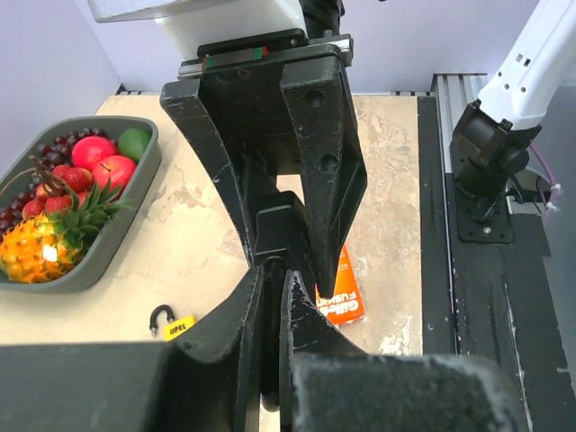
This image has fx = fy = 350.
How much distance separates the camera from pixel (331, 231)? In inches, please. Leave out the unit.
7.2
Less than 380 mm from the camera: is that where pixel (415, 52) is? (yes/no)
no
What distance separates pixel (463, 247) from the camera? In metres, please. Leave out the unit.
0.484
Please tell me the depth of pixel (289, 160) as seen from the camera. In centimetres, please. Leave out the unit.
20.9
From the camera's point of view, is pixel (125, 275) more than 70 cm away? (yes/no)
no
